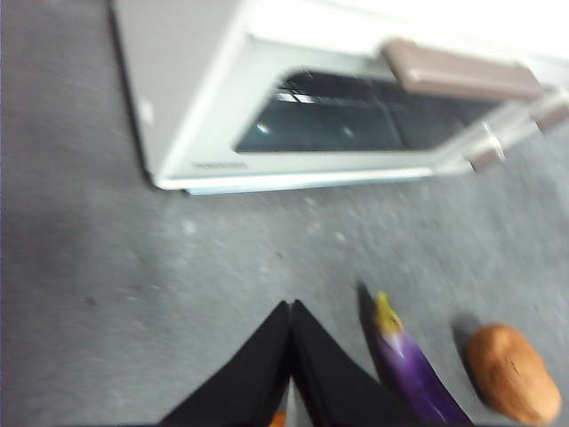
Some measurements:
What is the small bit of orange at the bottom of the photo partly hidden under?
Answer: gripper
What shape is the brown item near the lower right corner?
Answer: oval
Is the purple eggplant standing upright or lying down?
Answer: lying down
Please report how much more distance separates the camera from the eggplant at pixel x=409, y=365 than from point x=21, y=327. (Unit: inches)
Answer: About 4.0 inches.
